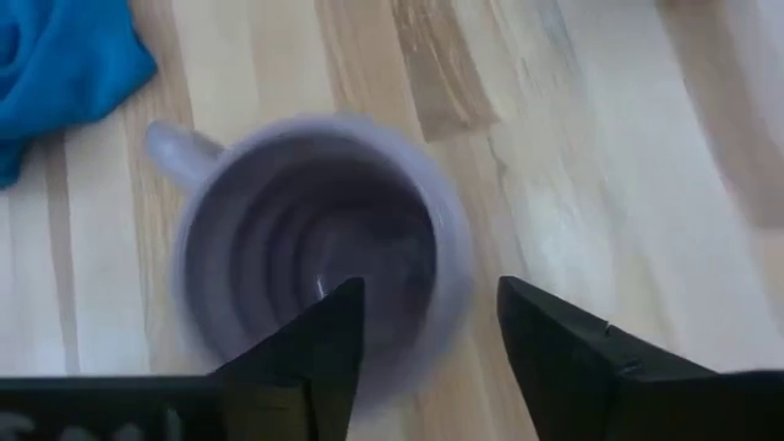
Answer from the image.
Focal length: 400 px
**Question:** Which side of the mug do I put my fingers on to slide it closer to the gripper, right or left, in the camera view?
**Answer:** left

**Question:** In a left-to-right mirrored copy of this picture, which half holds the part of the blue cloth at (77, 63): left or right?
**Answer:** right

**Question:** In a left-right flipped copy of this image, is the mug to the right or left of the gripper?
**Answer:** right

